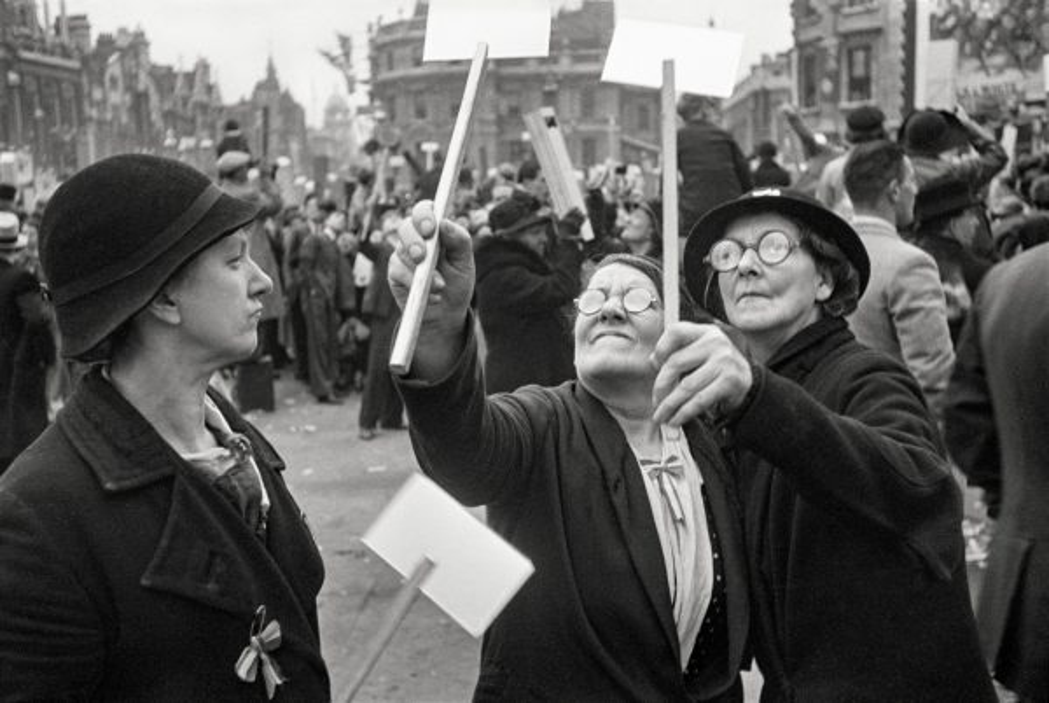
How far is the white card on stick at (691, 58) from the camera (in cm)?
214.5
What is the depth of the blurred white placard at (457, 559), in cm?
179.0
